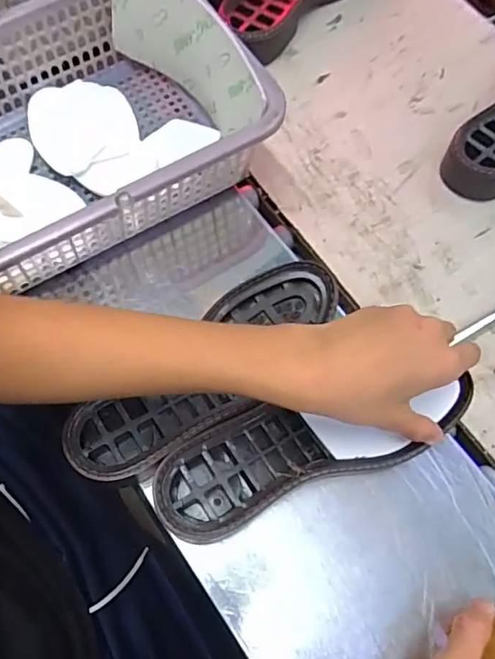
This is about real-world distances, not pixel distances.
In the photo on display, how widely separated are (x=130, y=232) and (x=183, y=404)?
171mm

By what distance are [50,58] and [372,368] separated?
17.53 inches

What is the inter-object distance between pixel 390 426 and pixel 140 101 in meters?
0.416

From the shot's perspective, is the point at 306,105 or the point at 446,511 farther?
the point at 306,105

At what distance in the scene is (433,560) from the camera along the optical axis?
0.374m

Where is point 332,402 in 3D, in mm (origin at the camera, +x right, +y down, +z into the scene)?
(51, 48, 321)

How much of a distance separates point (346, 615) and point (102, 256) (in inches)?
14.69

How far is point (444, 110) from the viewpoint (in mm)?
612

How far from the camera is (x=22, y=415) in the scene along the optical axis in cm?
48.3

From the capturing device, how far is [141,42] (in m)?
0.554

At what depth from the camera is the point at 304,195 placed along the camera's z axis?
0.558m

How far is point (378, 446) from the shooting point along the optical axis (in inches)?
15.63

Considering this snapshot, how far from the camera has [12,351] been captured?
0.293m

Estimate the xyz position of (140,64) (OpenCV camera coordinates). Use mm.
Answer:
(-113, -260, 579)

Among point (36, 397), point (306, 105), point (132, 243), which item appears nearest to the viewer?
point (36, 397)

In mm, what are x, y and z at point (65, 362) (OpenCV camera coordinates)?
(-109, 22, 301)

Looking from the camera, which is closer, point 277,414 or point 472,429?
point 277,414

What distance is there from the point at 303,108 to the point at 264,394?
400 mm

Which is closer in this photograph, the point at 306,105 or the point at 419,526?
the point at 419,526

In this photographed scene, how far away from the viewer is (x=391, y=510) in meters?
0.391

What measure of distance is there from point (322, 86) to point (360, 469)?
42.8 centimetres

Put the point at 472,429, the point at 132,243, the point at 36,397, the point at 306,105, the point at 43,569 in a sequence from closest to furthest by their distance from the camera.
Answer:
the point at 36,397 → the point at 43,569 → the point at 472,429 → the point at 132,243 → the point at 306,105

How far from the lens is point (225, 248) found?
581mm
